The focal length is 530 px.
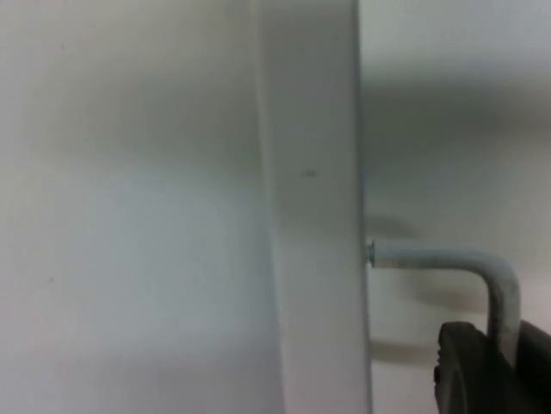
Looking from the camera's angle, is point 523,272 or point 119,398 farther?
point 119,398

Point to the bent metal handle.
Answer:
(491, 276)

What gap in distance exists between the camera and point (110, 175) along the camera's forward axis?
0.150 metres

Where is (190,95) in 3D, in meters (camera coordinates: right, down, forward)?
(-0.023, -0.031, 0.137)

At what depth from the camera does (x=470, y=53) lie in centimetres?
11.7

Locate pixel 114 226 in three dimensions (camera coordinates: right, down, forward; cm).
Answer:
(-4.8, 0.3, 15.5)

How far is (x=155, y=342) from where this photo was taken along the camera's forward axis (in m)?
0.162

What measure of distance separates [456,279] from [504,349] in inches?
1.07

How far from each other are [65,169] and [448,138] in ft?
0.347

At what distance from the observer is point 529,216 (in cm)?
12.4

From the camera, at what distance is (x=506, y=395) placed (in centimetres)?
8.6

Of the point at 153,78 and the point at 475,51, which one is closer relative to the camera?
the point at 475,51

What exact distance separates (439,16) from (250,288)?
8.4 cm

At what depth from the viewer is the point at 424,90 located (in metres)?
0.122

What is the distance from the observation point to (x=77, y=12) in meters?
0.138

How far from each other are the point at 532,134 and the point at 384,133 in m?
0.032

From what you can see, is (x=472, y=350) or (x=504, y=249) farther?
(x=504, y=249)

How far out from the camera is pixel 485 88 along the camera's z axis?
11.8cm
